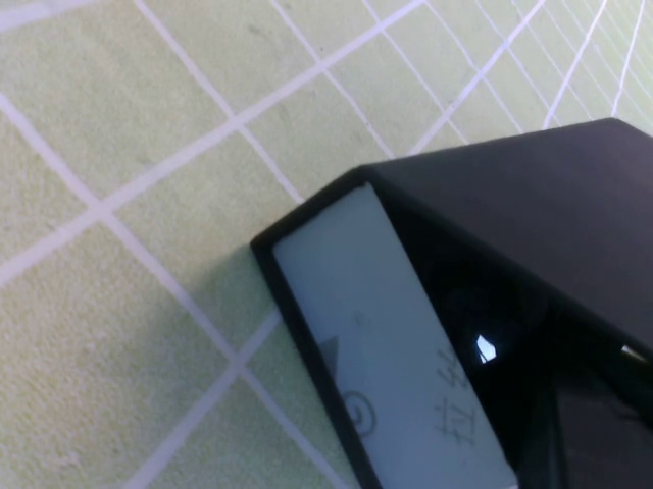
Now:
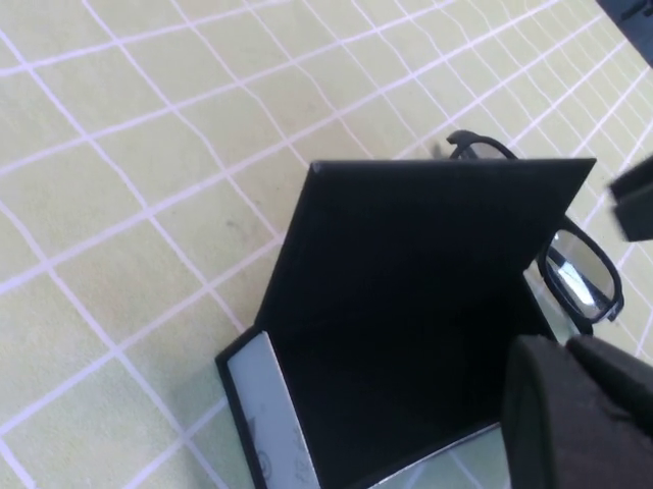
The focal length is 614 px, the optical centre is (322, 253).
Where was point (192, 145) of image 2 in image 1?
out of view
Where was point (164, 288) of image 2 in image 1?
[169, 113]
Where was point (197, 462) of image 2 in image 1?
[262, 406]
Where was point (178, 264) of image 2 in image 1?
[185, 77]
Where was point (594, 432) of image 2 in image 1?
on the gripper
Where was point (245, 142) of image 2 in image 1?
out of view
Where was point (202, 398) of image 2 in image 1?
[254, 299]
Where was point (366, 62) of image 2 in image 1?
out of view
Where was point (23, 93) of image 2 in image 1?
out of view
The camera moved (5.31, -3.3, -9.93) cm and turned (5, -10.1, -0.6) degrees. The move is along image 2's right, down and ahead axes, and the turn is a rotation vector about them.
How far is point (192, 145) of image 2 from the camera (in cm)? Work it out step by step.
Same point in image 1: out of view, so can't triangulate
Depth ≈ 28.3 cm
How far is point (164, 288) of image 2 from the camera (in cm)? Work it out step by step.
Same point in image 1: (169, 113)
Lens distortion: small
With the camera's turn undone = (169, 113) rotated by (-5, 10.1, 0.6) degrees = (283, 171)
Parallax in x = 283 − 164 = 119 px
Pixels from centre = 283 − 322 = -39 px
Depth = (focal length × move right − pixels from centre × move ahead) ÷ parallax = (614 × 5.31 − (-39) × (-9.93)) ÷ 119 = (3260.34 − 387.27) ÷ 119 = 2873.07 ÷ 119 = 24.1 cm
